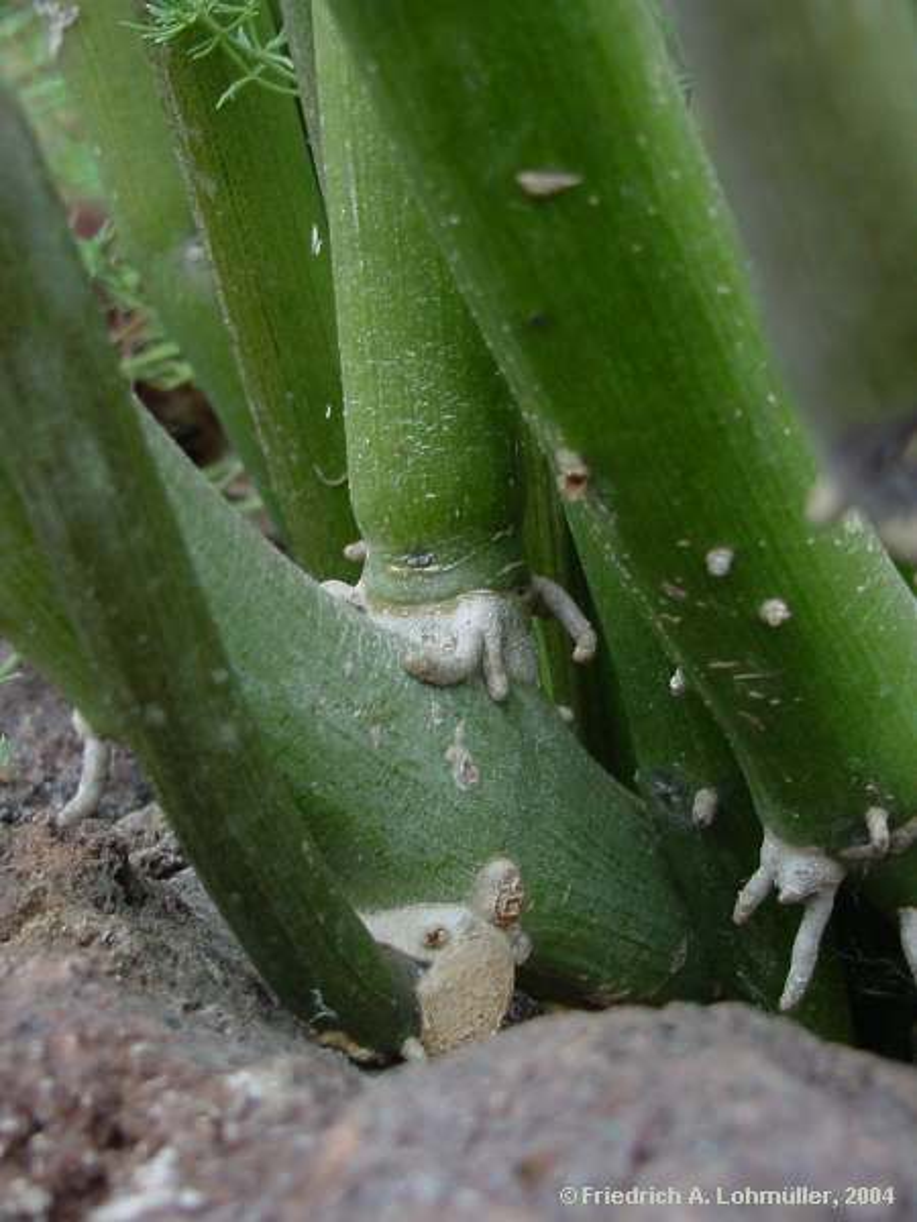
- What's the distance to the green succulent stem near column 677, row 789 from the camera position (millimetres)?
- around 360mm
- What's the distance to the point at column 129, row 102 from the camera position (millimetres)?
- around 410mm
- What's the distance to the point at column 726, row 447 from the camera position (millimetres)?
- around 289mm
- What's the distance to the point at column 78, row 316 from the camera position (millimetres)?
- around 256mm
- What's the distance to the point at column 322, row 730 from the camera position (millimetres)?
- around 320mm
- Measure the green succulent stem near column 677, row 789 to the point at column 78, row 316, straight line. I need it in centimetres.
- around 13.5cm
